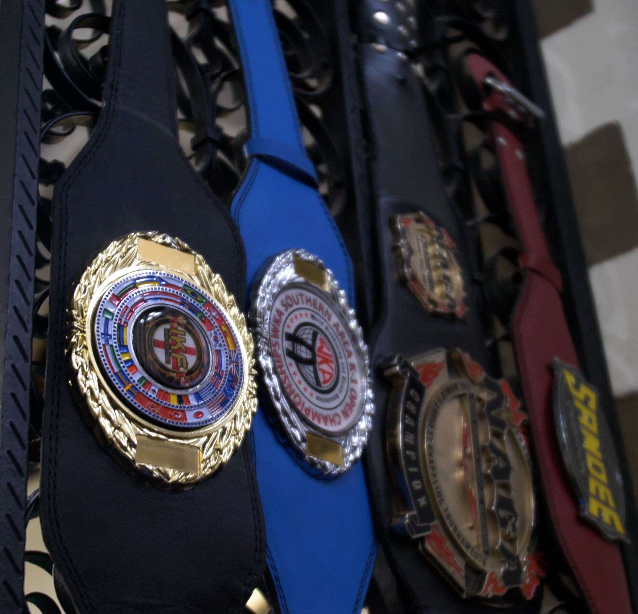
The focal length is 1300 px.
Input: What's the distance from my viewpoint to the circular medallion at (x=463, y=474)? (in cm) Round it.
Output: The circular medallion at (x=463, y=474) sits about 98 cm away.
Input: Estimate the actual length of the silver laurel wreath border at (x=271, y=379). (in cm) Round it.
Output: Around 15 cm, longest side.
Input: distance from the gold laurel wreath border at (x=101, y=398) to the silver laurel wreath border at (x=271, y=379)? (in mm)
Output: I'd say 148 mm.
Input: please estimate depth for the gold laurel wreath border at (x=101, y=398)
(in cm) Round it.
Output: Maybe 75 cm.
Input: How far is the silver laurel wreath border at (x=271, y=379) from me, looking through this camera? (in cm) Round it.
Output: 86 cm from the camera.
